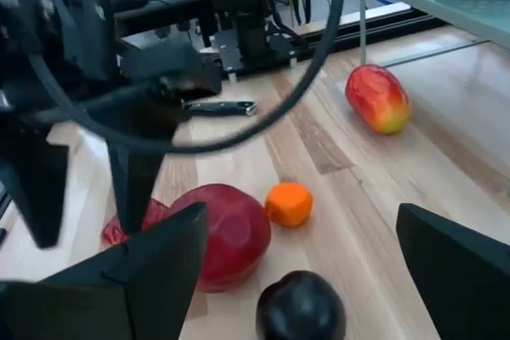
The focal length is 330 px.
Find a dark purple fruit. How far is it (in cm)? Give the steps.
Pixel: (300, 308)
Edge pixels: (258, 305), (342, 305)
Apparent size = 342 - 258 = 84 px
True size: about 5.3 cm
Distance = focal length * true size / apparent size = 330 * 5.3 / 84 = 20.8 cm
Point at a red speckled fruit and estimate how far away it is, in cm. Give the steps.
Pixel: (237, 218)
Edge pixels: (208, 184), (243, 281)
Apparent size = sqrt((243 - 208)^2 + (281 - 184)^2) = 103 px
True size: about 7.6 cm
Distance = focal length * true size / apparent size = 330 * 7.6 / 103 = 24.3 cm
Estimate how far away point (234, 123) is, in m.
0.452
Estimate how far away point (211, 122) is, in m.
0.464
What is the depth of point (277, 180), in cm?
35.2
